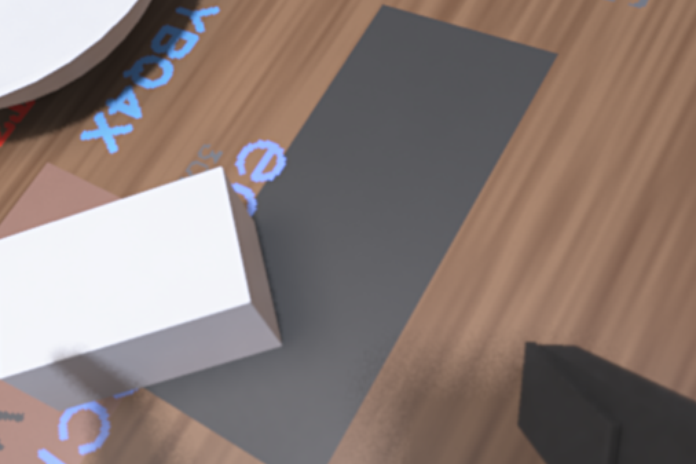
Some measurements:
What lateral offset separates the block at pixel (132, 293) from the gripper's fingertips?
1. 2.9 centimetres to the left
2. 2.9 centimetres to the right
1
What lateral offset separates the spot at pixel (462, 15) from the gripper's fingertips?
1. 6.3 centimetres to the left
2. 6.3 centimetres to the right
2
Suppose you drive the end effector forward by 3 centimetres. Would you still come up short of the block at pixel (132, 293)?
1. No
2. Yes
2
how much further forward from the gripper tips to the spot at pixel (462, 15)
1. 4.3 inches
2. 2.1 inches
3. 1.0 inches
1
